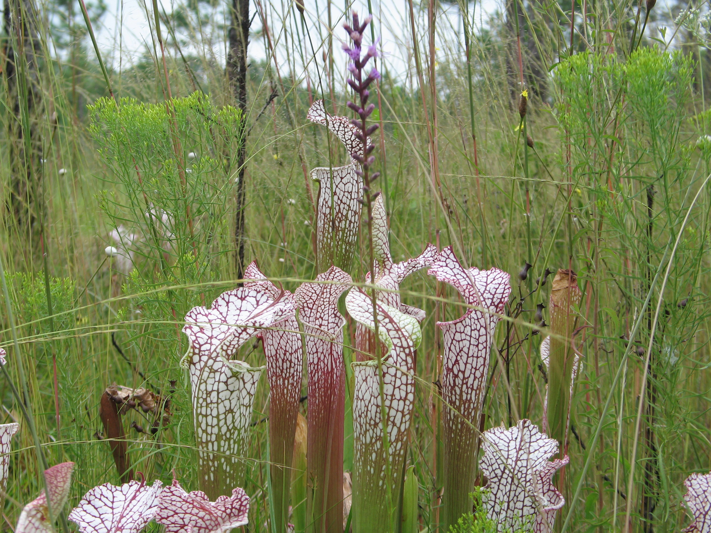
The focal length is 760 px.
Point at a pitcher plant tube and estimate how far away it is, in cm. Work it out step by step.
Position in the image: (225, 381)
Opposite edges: (213, 499), (235, 290)
Apparent size = sqrt((235 - 213)^2 + (499 - 290)^2) = 210 px
True size ≈ 20.0 cm
Depth = focal length * true size / apparent size = 760 * 20.0 / 210 = 72.4 cm
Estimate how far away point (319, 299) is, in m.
0.767
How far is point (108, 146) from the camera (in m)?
0.916
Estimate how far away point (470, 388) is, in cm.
77.1
